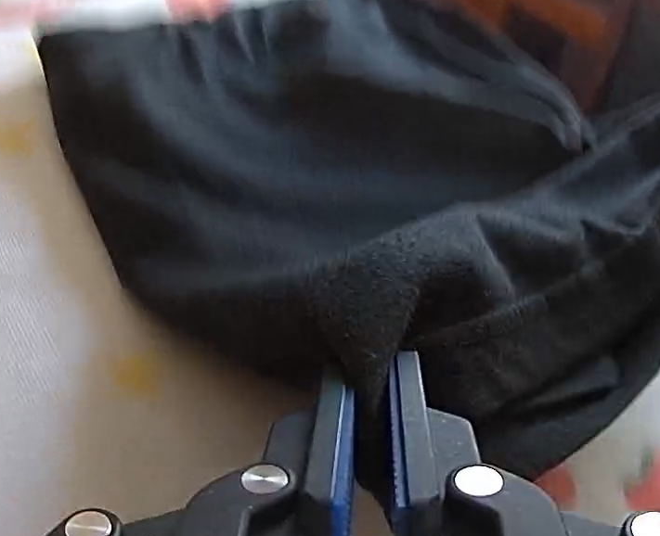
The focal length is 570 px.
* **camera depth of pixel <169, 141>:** 23.5 centimeters
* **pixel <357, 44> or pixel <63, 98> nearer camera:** pixel <63, 98>
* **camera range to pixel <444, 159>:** 26.5 centimeters
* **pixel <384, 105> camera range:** 27.6 centimeters
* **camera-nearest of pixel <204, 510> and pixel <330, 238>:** pixel <204, 510>
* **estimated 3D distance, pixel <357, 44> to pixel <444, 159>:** 9.9 centimeters
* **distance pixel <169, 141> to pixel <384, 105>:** 10.7 centimeters
